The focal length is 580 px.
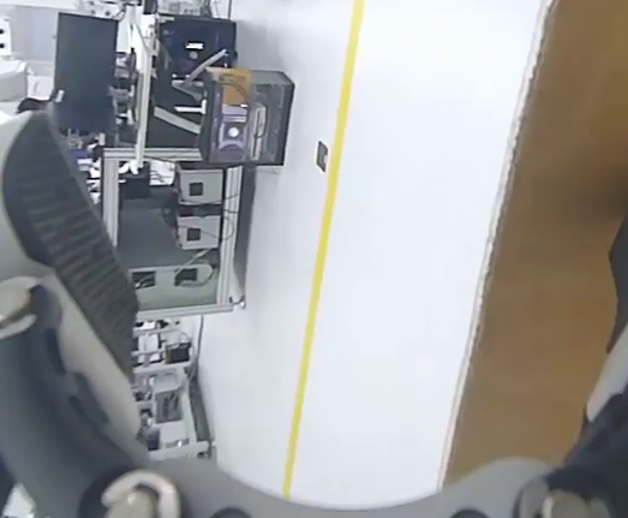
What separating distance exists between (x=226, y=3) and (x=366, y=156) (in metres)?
2.699

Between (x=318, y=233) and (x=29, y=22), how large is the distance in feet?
16.434

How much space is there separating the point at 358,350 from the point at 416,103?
1025mm

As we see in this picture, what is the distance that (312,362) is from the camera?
9.376 ft

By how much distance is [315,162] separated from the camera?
8.719 ft

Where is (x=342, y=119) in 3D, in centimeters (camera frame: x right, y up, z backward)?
(11.8, 57.3, -234.7)

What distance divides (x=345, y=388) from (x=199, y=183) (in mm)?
1653

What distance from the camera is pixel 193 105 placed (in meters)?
3.277

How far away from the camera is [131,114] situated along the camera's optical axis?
11.010 ft

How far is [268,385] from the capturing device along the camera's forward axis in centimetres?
356.1

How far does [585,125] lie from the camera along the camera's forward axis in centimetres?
10.9

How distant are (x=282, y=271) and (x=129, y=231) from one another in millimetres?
1238

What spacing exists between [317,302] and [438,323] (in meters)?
1.019

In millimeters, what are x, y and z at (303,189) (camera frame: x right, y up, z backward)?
(-53, 338, -2827)

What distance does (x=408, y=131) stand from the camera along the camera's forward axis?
6.115 feet

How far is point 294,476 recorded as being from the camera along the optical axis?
3175mm

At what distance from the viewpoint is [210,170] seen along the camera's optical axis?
352.2 cm

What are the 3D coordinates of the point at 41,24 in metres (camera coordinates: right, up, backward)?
(-2.933, 2.456, -5.900)
